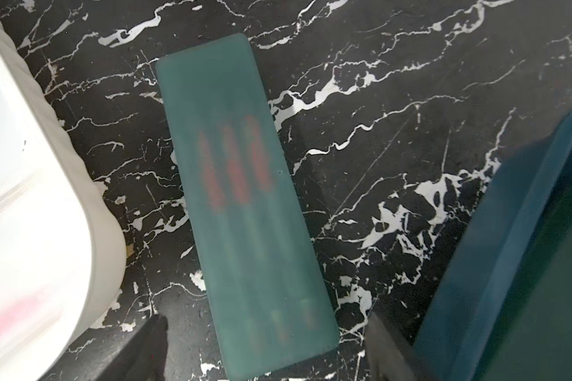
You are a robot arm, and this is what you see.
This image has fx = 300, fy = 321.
Tell me if the green pencil case seen at (271, 310) is wider than 4 inches.
A) Yes
B) No
B
What is the depth value of the green pencil case seen at (271, 310)?
A) 1.5 inches
B) 3.2 inches
C) 6.7 inches
C
